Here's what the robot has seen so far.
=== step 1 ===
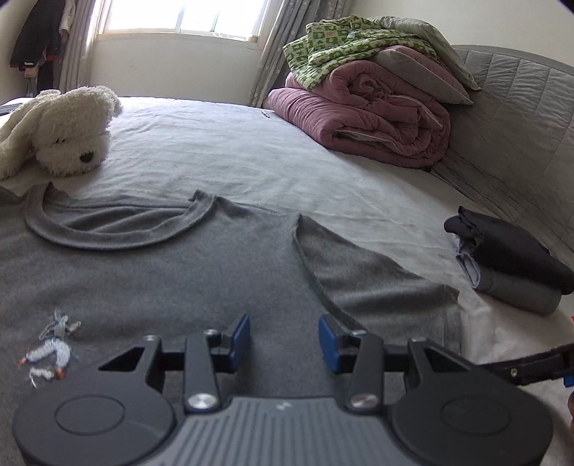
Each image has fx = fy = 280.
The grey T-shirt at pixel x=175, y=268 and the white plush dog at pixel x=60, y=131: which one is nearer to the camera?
The grey T-shirt.

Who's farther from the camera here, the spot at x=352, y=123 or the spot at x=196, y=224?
The spot at x=352, y=123.

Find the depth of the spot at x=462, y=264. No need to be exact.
32 cm.

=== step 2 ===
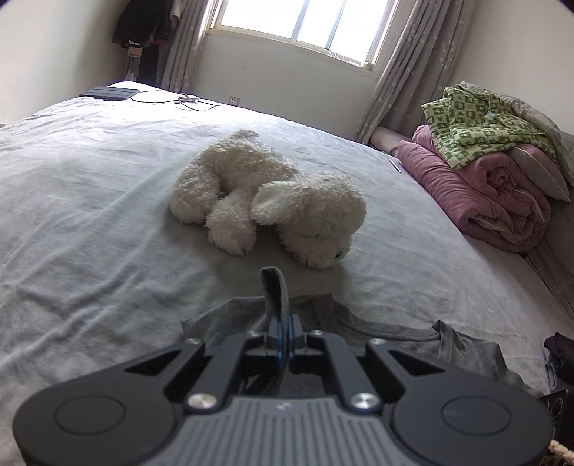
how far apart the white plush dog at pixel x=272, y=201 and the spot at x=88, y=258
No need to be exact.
23 cm.

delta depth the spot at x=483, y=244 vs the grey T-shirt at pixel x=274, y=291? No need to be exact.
56 cm.

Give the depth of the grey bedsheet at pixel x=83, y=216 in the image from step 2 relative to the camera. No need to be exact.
30 cm.

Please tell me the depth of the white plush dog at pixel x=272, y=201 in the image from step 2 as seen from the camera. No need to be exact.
33 cm.

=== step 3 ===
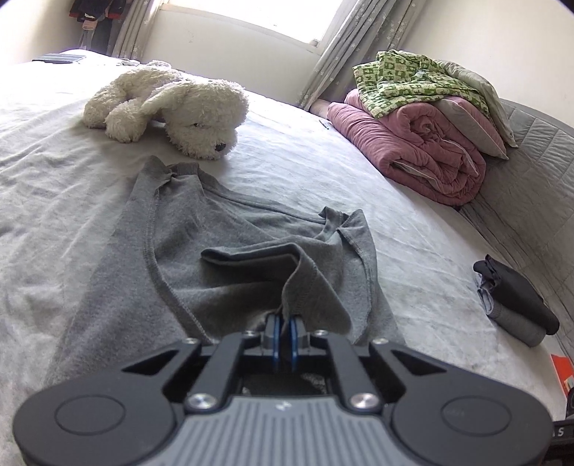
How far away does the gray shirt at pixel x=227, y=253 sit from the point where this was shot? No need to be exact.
20 cm.

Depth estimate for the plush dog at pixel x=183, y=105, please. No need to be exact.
33 cm.

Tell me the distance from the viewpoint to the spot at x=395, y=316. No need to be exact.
27 cm.

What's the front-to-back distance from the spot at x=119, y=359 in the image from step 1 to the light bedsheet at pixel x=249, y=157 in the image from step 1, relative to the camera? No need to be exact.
39 cm.

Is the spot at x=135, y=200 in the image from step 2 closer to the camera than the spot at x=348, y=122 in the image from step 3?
Yes.

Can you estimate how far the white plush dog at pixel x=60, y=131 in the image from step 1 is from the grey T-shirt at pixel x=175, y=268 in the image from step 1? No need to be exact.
26 cm.

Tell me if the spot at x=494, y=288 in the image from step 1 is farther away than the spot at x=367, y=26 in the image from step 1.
No.

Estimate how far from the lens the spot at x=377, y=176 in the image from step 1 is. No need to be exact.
60 cm.

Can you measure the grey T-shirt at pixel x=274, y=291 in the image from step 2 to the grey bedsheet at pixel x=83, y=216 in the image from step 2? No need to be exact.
30 cm.

